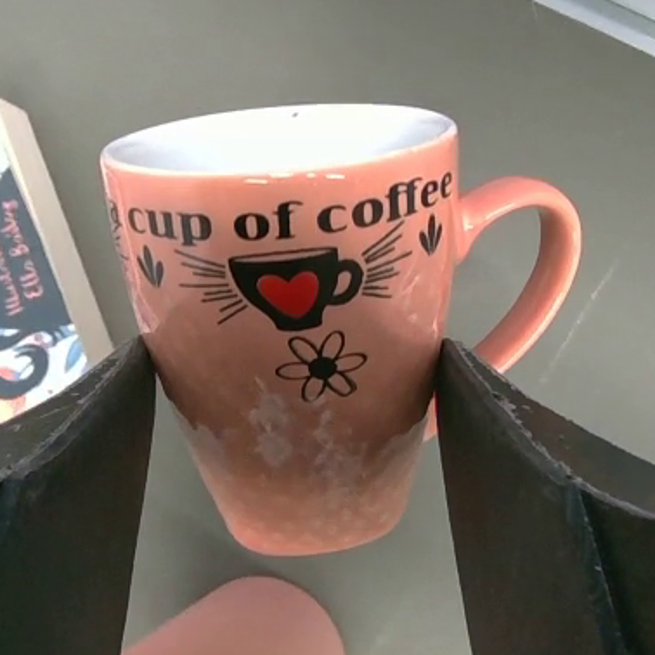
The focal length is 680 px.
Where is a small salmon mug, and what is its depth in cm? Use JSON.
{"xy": [291, 239], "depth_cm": 10.6}
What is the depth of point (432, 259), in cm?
12.1
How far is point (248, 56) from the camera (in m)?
0.268
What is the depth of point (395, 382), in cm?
12.6
